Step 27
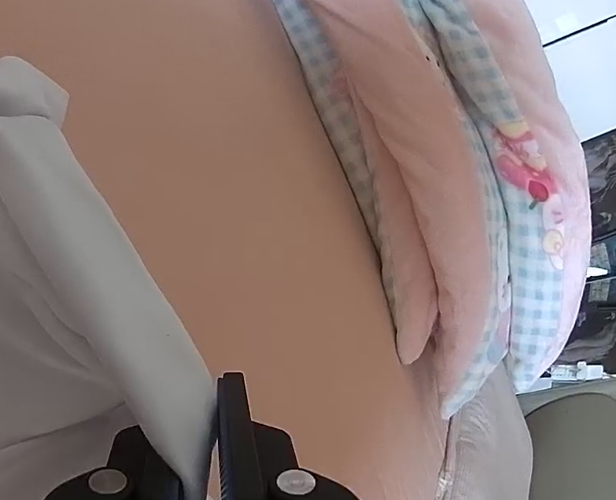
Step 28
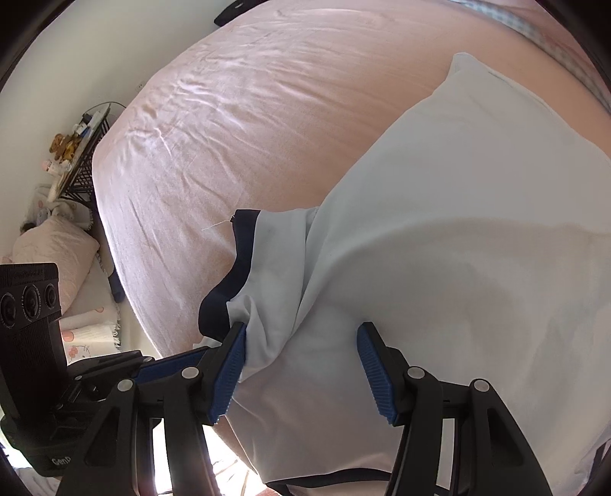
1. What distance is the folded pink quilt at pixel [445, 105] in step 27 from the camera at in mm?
594
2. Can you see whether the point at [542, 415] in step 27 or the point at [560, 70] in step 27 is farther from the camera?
point at [560, 70] in step 27
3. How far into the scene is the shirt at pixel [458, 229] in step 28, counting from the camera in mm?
106
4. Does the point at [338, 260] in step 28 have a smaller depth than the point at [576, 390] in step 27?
Yes.
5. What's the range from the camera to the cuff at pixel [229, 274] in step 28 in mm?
140
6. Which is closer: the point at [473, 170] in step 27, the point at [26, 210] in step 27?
point at [26, 210] in step 27
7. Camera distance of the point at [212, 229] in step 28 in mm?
179
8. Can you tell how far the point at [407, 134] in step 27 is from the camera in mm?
591
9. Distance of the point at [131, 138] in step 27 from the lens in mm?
338
